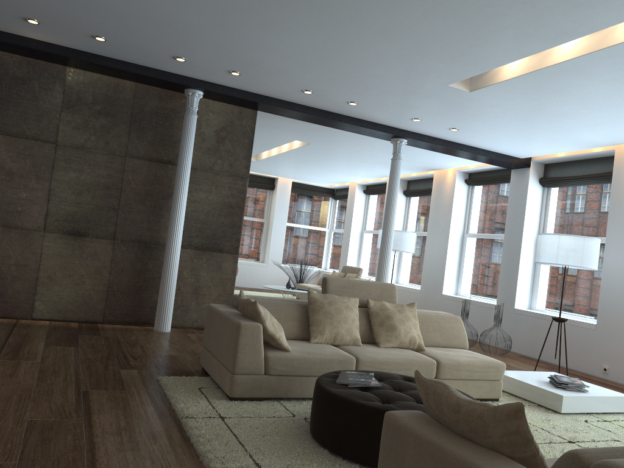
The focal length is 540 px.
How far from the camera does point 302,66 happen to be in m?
5.45

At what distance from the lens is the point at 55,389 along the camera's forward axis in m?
3.72

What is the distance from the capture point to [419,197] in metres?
11.7

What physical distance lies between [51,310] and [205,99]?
311 centimetres

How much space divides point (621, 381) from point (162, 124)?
255 inches

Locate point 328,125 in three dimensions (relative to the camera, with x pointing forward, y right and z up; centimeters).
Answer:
(740, 22, 148)

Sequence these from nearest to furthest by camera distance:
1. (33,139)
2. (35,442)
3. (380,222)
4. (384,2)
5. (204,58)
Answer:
(35,442)
(384,2)
(204,58)
(33,139)
(380,222)

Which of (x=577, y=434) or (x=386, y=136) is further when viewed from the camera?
(x=386, y=136)

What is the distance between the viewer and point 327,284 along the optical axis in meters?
4.96

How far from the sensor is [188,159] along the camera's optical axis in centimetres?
645

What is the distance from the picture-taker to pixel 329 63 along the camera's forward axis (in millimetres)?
5269

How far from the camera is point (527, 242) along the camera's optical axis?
334 inches

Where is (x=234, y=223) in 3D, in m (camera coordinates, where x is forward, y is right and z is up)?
(7.00, -1.00, 0.13)

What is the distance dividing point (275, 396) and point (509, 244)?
5883 millimetres

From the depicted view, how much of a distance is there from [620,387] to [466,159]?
4140 mm

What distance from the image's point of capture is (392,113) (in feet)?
22.2

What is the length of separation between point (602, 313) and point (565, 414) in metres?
2.84

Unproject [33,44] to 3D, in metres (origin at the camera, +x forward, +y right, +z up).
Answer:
(5.64, -2.91, 1.97)

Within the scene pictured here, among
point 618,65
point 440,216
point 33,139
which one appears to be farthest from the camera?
point 440,216

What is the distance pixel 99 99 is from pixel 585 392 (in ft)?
19.7

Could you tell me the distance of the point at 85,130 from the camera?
246 inches

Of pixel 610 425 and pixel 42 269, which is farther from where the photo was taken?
pixel 42 269
